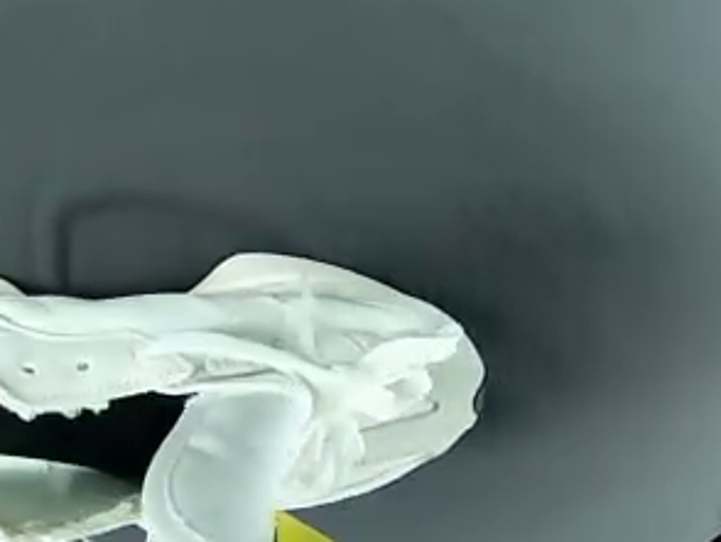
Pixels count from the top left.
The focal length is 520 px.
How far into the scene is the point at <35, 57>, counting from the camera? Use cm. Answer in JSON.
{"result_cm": 18.4}
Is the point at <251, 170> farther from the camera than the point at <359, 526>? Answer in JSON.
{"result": false}
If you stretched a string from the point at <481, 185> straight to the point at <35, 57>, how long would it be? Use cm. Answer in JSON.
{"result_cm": 22.8}
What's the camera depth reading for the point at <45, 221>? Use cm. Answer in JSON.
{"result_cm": 19.3}
